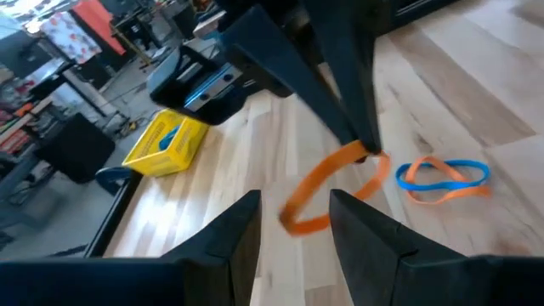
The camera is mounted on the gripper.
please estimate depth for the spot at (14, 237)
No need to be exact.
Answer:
I'd estimate 297 cm.
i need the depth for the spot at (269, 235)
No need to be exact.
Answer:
Depth: 29 cm.
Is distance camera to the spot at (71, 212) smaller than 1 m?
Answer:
No
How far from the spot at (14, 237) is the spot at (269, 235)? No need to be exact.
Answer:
roughly 398 cm
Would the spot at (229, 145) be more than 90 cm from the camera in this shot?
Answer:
No
